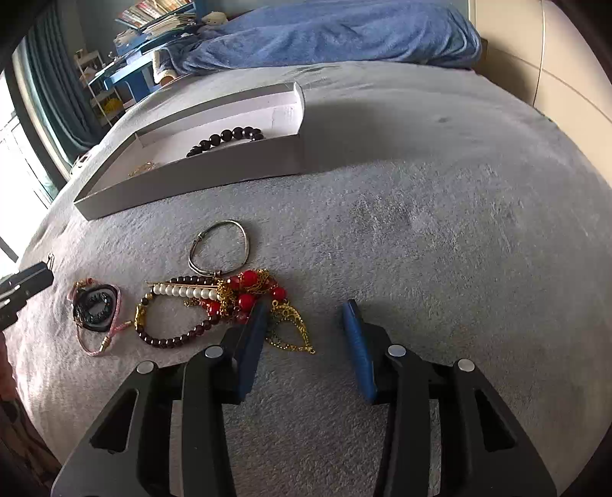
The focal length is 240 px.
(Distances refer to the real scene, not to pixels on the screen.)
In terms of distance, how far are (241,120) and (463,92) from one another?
485 mm

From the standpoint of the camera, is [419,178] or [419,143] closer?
[419,178]

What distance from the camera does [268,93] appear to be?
279 millimetres

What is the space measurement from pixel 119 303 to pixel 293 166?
0.171 m

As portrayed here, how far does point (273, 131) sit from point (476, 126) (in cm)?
28.0

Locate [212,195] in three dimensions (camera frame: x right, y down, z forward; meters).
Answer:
(-0.078, -0.048, 0.188)

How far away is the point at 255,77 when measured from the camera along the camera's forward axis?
0.496 meters

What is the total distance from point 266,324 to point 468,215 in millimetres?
155

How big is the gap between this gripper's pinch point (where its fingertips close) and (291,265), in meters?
0.030

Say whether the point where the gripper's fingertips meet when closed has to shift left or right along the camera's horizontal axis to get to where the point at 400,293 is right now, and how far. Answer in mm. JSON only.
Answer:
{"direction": "right", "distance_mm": 50}

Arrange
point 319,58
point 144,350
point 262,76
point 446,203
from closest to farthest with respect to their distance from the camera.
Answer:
point 144,350, point 446,203, point 262,76, point 319,58

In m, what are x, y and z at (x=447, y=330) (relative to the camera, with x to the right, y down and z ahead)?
(0.073, 0.040, 0.098)

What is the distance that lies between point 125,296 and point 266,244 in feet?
0.380

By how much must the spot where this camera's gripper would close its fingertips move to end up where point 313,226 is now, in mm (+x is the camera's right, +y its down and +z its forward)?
(5, -53, 23)

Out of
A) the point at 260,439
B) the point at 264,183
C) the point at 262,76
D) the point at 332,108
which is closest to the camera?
the point at 260,439

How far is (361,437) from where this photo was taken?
7.5cm

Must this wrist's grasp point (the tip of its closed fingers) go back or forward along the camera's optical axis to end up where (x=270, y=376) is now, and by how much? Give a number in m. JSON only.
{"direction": "back", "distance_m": 0.031}

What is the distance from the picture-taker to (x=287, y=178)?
18.8 centimetres

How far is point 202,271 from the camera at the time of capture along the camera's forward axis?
141 millimetres

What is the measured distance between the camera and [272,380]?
97mm

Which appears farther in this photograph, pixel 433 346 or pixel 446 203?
pixel 446 203

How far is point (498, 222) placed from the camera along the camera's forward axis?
133mm

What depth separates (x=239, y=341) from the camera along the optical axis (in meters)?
0.083

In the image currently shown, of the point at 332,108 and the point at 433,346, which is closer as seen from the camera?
the point at 433,346

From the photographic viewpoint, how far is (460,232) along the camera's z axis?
0.436 ft

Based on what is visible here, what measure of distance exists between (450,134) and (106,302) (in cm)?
38.0

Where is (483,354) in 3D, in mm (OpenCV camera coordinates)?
(92, 53, 85)
